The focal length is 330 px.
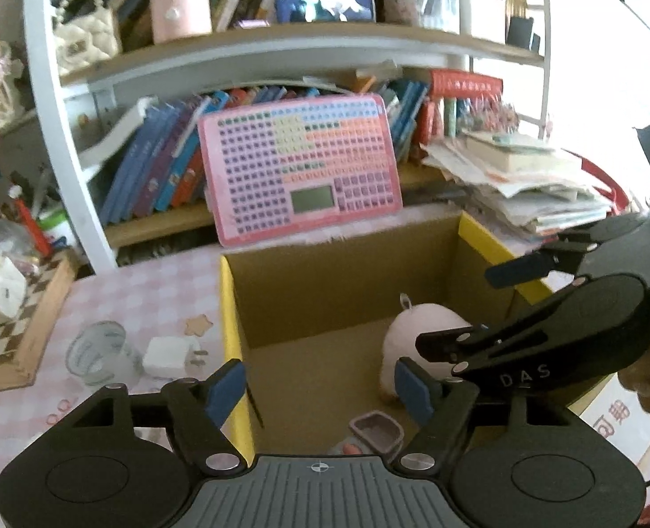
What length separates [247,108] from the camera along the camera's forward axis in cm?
48.1

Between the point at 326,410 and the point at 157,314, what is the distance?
25.4 centimetres

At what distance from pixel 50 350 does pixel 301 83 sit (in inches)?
22.49

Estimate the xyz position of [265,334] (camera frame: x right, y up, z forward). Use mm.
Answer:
(-60, -71, 329)

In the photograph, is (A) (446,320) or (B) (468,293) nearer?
(A) (446,320)

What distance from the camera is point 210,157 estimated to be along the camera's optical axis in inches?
18.71

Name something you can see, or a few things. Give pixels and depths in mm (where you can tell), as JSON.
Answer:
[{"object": "chessboard case", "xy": [13, 333]}, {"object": "glass", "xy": [98, 355]}, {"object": "open cardboard box", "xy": [231, 315]}, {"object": "plush", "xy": [423, 329]}, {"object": "pink learning tablet", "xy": [302, 168], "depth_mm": 518}, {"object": "white plug", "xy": [169, 355], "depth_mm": 298}]

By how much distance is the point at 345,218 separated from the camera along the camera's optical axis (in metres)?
0.55

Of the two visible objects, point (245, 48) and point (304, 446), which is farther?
point (245, 48)

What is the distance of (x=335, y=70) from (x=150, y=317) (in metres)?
0.61

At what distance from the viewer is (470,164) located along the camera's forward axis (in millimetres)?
525

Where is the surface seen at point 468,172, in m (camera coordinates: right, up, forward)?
(0.233, 0.151, 0.496)

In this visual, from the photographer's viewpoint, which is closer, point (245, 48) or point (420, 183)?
point (245, 48)

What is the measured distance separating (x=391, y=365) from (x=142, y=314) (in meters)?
0.33

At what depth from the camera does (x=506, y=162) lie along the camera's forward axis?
0.48 m

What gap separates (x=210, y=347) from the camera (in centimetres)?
34.1

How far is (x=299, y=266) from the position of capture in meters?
0.29

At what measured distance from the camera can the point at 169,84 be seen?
0.58m
